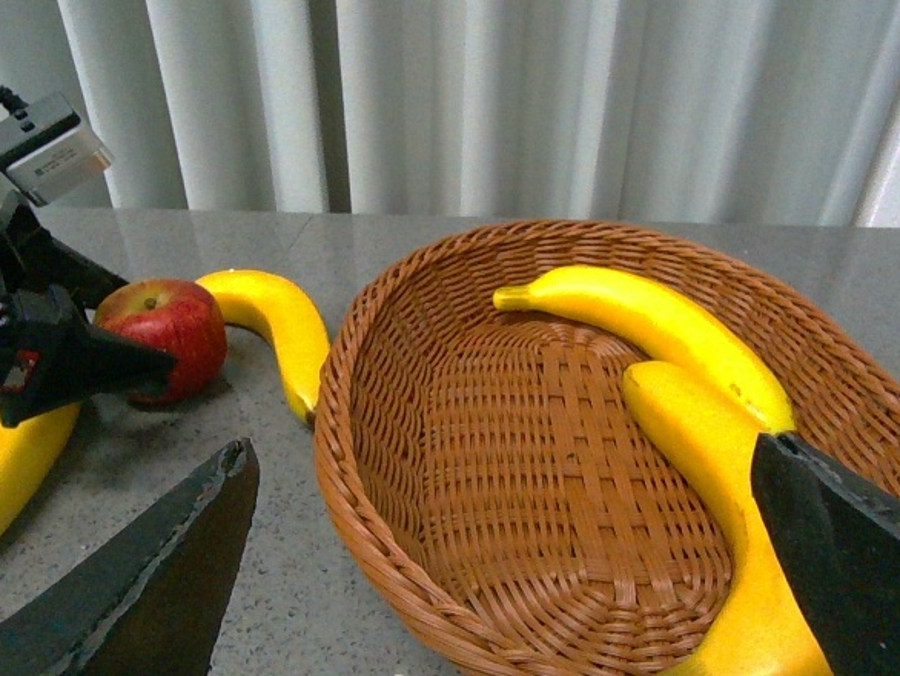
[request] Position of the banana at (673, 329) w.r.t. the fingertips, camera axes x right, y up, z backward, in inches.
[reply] (4.9, 0.6, -9.7)
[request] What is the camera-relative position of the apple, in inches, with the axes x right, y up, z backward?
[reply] (-5.7, 0.0, -13.1)
